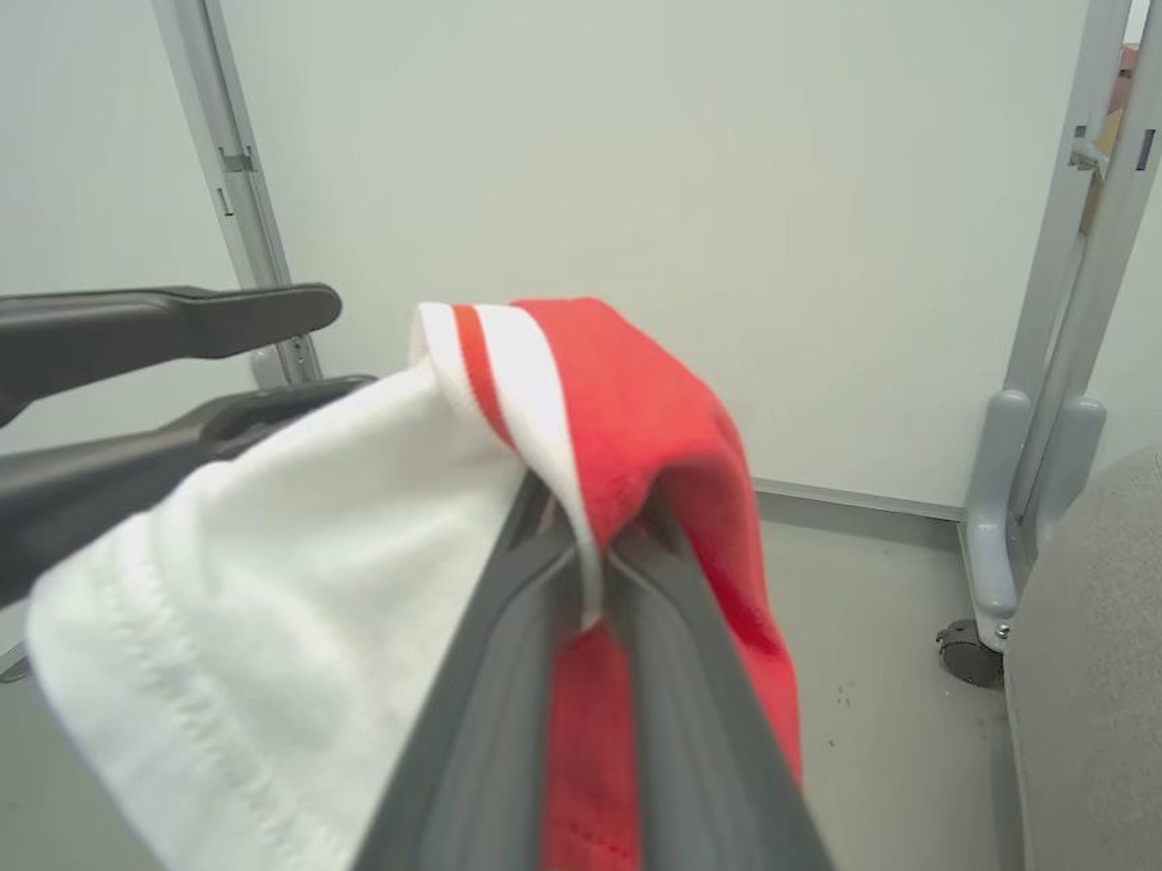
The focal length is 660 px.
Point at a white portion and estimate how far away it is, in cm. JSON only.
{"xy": [672, 112], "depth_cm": 69.3}
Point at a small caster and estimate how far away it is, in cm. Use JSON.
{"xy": [966, 656], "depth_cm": 63.6}
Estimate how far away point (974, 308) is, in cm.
66.8
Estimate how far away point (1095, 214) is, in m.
0.596
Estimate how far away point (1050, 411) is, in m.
0.678
